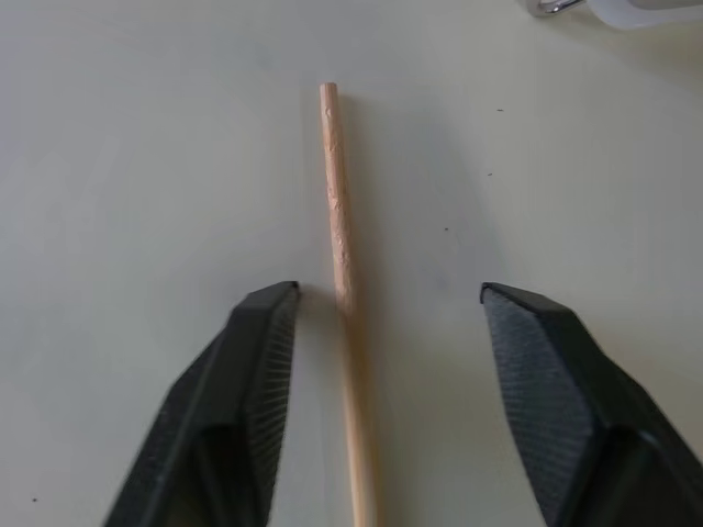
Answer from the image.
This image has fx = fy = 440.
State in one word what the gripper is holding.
Nothing
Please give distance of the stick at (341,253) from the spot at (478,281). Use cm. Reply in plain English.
Straight-line distance, the stick at (341,253) to the spot at (478,281): 3.7 cm.
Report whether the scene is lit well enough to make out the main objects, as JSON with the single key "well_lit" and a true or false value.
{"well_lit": true}
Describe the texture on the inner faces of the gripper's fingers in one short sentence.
The inner faces are covered in fine ridges.
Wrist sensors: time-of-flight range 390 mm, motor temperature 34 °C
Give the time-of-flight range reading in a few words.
390 mm
